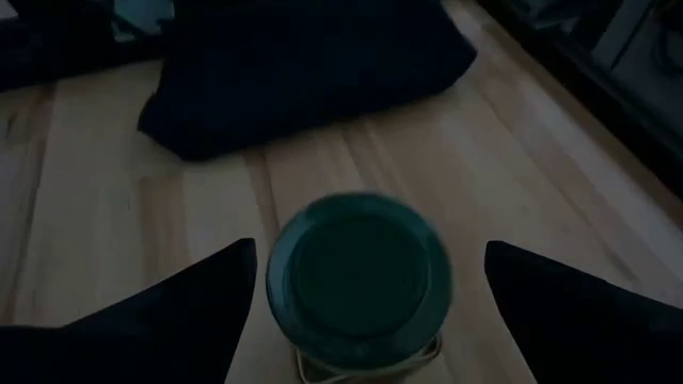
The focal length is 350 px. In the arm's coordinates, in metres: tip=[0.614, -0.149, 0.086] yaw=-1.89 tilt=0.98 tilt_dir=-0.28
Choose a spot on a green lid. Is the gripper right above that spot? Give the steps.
Green lid: pixel (358, 271)
Spot straight below the gripper: (377, 252)
Gap right in the picture ≈ -0.006 m
Gap up in the picture ≈ -0.015 m
Picture right, in the arm's axes = (cos(yaw), sin(yaw)) = (cos(-1.89), sin(-1.89)) = (-0.314, -0.949)
Picture up, in the arm's axes = (-sin(yaw), cos(yaw)) = (0.949, -0.314)
Move = gap right × picture right + gap up × picture up = -0.006 × (-0.314, -0.949) + (-0.015) × (0.949, -0.314) = (-0.012, 0.010) m
Goal = tip + move = (0.614, -0.149) + (-0.012, 0.010) = (0.602, -0.139) m
Distance to move = √((-0.012)² + 0.010²) = 0.016 m
Lined up (within 0.02 m)? 0.016 < 0.02, so yes
